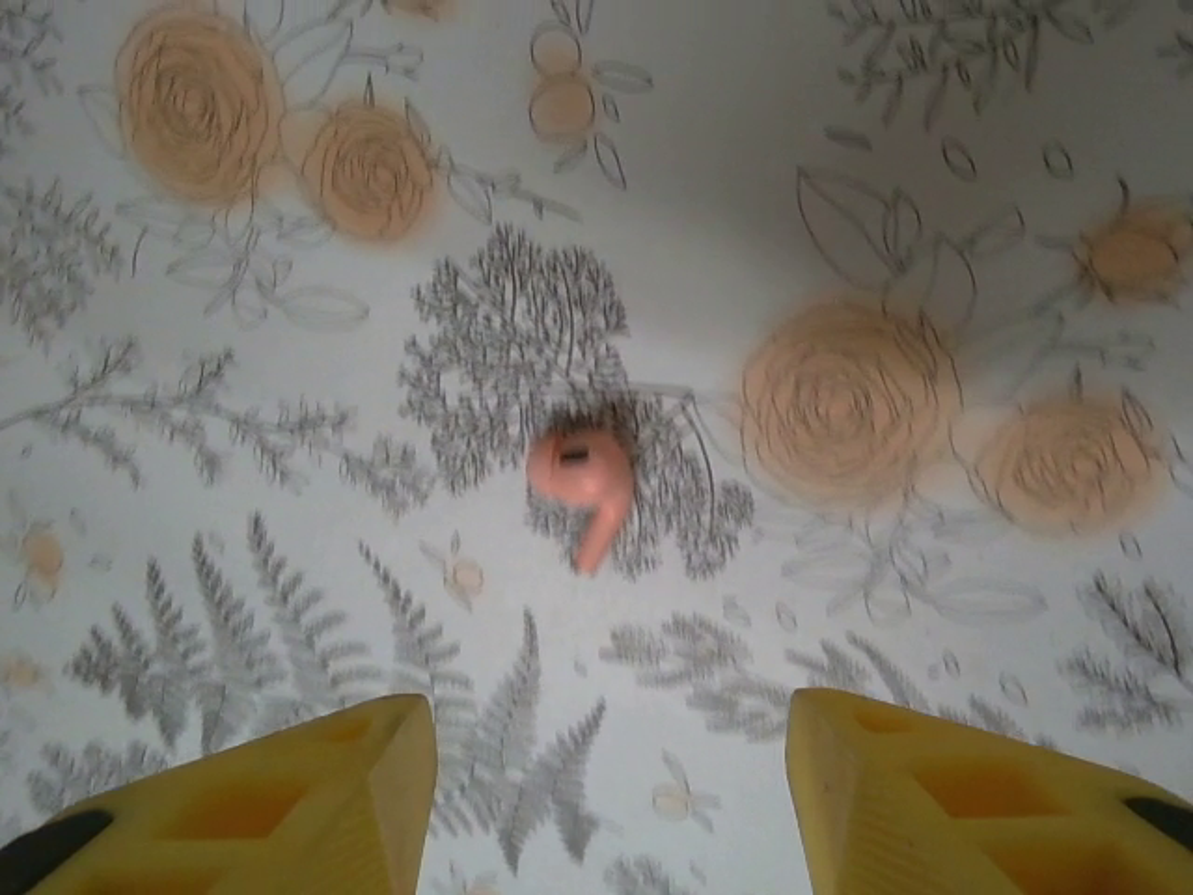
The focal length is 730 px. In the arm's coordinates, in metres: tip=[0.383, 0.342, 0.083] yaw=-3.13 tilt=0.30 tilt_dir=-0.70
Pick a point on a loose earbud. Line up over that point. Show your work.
Loose earbud: pixel (582, 476)
Spot straight below the gripper: (677, 541)
Gap right in the image ≈ -0.017 m
Gap up in the image ≈ 0.018 m
Image right, in the arm's axes = (cos(yaw), sin(yaw)) = (cos(-3.13), sin(-3.13)) = (-1.000, -0.012)
Image up, in the arm's axes = (-sin(yaw), cos(yaw)) = (0.012, -1.000)
Move = gap right × image right + gap up × image up = -0.017 × (-1.000, -0.012) + 0.018 × (0.012, -1.000) = (0.017, -0.018) m
New position = tip + move = (0.383, 0.342) + (0.017, -0.018) = (0.400, 0.324) m
Distance to move = √(0.017² + (-0.018)²) = 0.025 m
Lined up to begin with (within 0.02 m)? 0.025 ≥ 0.02, so no
